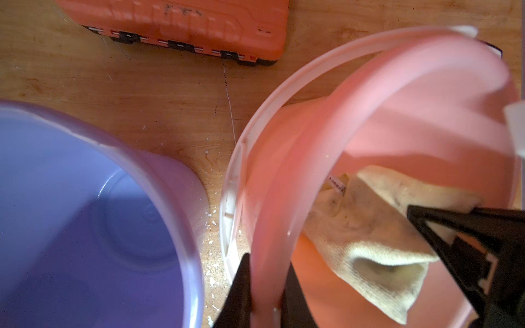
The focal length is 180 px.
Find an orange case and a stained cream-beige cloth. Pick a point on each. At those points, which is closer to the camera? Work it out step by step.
Orange case: at (238, 30), depth ≈ 22.6 cm
Stained cream-beige cloth: at (376, 236), depth ≈ 17.7 cm
Comparison: 17.7 < 22.6
Closer to the camera: stained cream-beige cloth
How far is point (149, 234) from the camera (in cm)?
26.7
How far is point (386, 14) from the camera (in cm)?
31.6
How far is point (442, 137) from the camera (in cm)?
14.7
